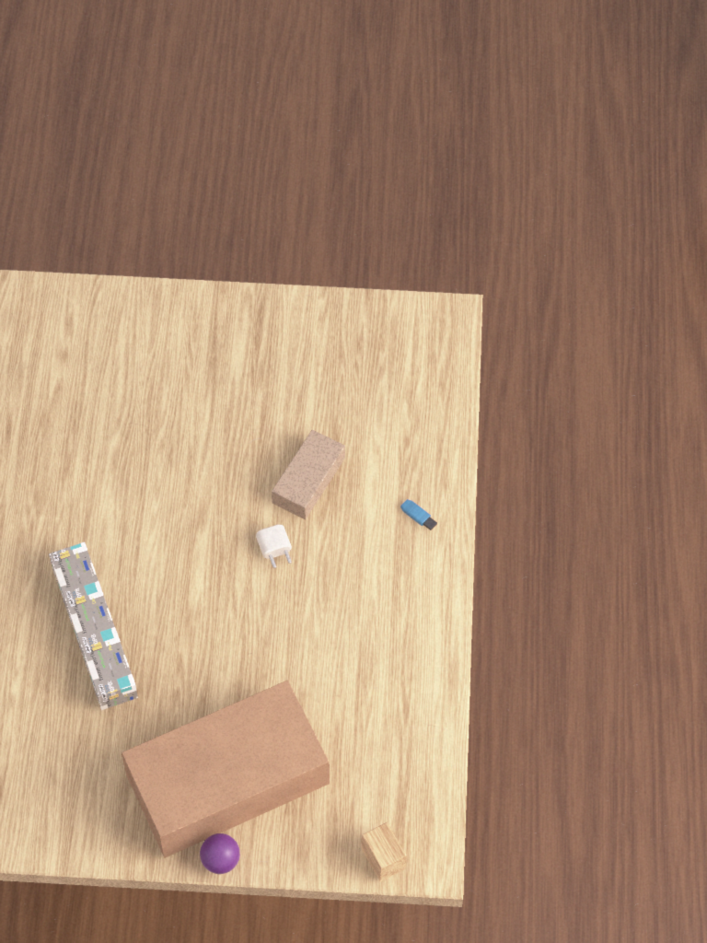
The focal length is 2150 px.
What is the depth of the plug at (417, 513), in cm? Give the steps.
Actual size: about 4.7 cm
Edges: (403, 502), (433, 526)
Apparent size = sqrt((433 - 403)^2 + (526 - 502)^2) = 38 px
Depth = focal length * actual size / apparent size = 2150 * 4.7 / 38 = 265.9 cm
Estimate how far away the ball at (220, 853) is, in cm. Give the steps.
Actual size: about 4.2 cm
Edges: (220, 833), (220, 873)
Apparent size = 873 - 833 = 40 px
Depth = focal length * actual size / apparent size = 2150 * 4.2 / 40 = 225.8 cm
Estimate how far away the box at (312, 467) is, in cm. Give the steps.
Actual size: about 10.3 cm
Edges: (285, 509), (331, 439)
Apparent size = sqrt((331 - 285)^2 + (509 - 439)^2) = 84 px
Depth = focal length * actual size / apparent size = 2150 * 10.3 / 84 = 263.6 cm
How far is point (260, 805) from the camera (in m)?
2.354
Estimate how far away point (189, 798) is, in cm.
231.6
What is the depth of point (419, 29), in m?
3.825
